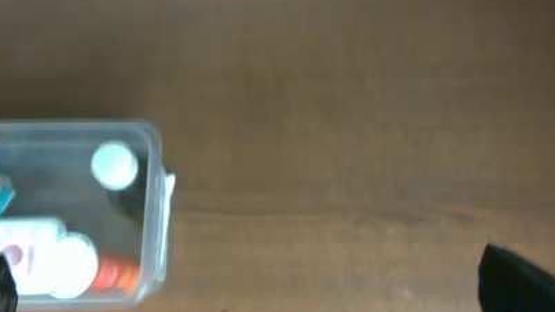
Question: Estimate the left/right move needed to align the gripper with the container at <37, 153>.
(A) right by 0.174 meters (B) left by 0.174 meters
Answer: B

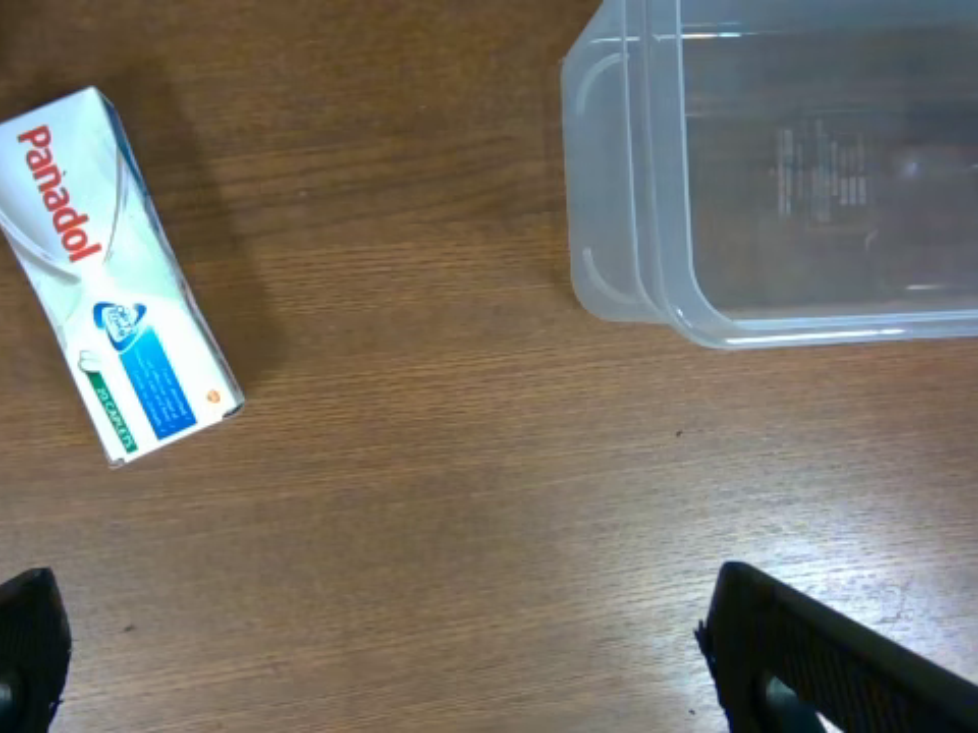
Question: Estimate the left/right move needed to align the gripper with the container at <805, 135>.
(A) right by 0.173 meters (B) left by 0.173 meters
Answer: A

